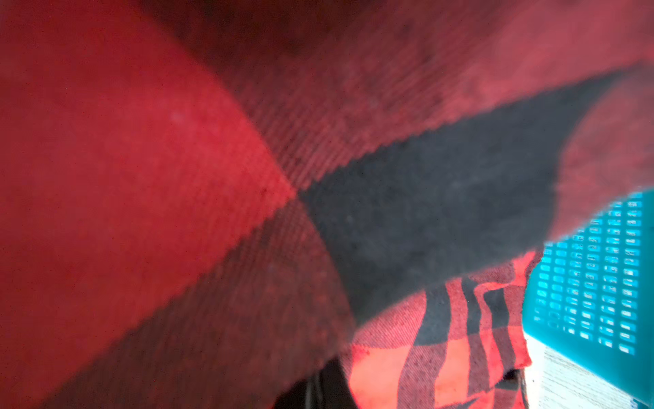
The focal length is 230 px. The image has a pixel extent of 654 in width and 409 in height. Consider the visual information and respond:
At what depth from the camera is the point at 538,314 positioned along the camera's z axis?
0.295 m

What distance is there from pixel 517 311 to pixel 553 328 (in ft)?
0.291

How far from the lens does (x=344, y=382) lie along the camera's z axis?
2.52 inches

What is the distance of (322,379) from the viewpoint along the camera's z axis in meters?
0.065

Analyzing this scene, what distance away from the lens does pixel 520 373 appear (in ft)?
0.734

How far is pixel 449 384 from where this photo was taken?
143mm

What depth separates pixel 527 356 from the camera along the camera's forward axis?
23.7 centimetres

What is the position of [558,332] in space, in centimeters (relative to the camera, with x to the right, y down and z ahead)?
(29.5, 15.1, 27.5)

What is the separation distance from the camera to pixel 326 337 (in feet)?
0.251

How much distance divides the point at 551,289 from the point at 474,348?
0.228 m

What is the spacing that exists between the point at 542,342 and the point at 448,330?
267 mm

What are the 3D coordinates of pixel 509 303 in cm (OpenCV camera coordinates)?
(20.4, 10.3, 23.8)

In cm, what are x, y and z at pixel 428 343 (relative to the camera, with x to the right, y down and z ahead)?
(6.6, 7.8, 13.0)

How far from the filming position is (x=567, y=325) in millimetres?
270

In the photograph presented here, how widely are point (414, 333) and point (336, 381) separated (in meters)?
0.078

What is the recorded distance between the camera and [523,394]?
0.701 ft

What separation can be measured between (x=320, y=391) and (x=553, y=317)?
37.9cm
